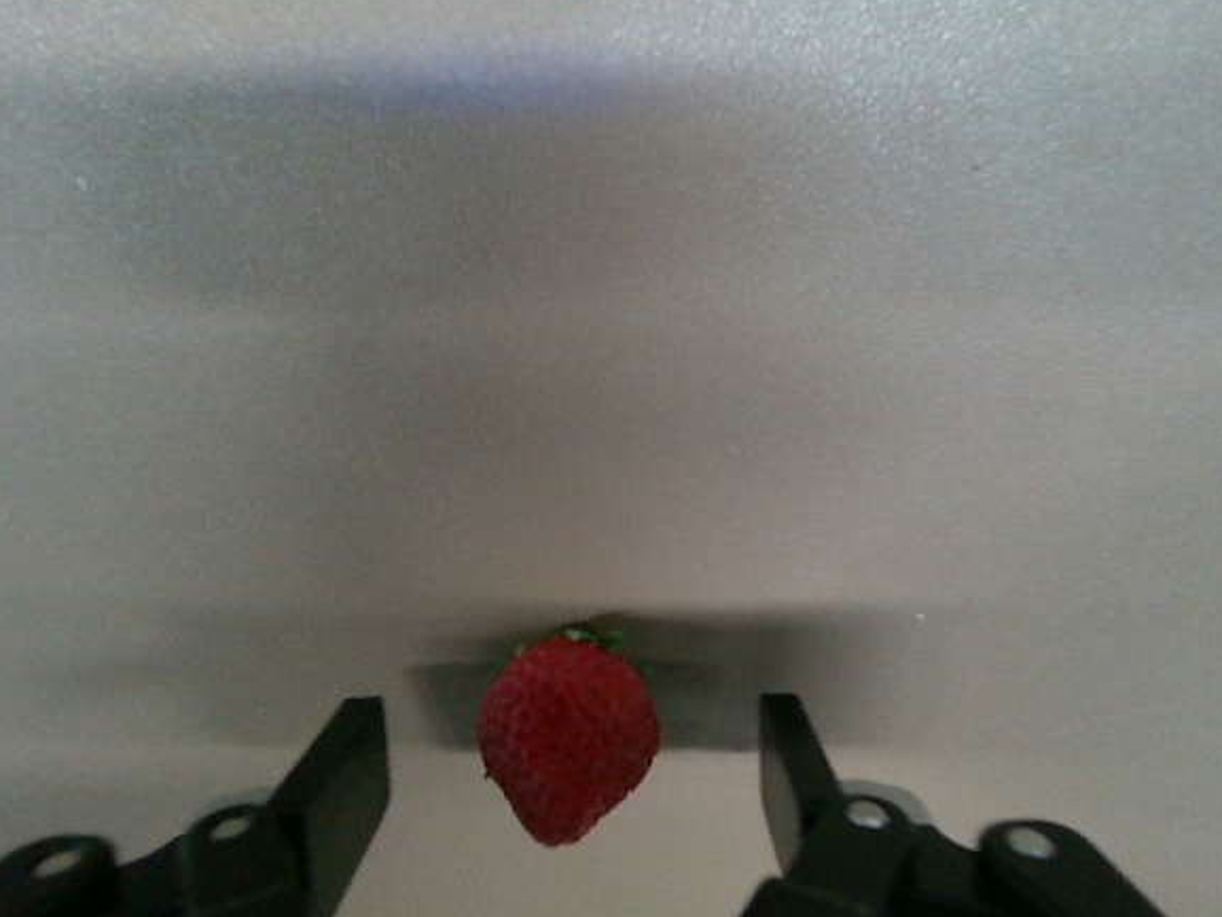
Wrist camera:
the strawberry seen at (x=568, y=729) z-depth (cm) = 13.4
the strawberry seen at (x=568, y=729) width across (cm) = 2.9
